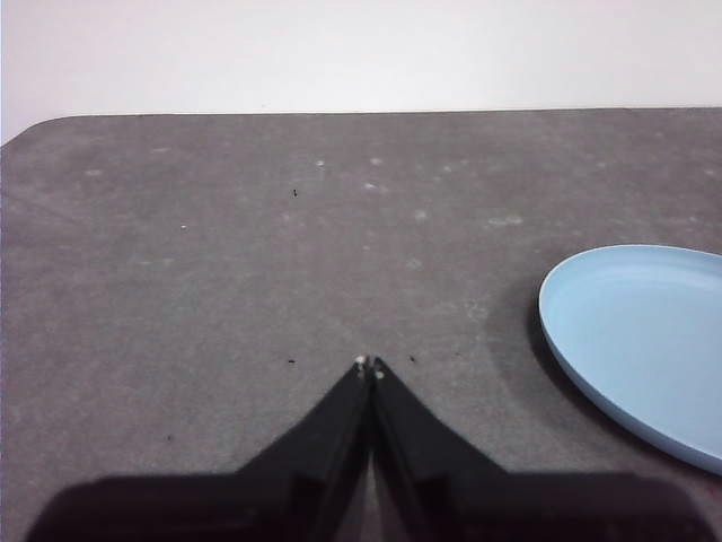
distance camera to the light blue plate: 334 mm
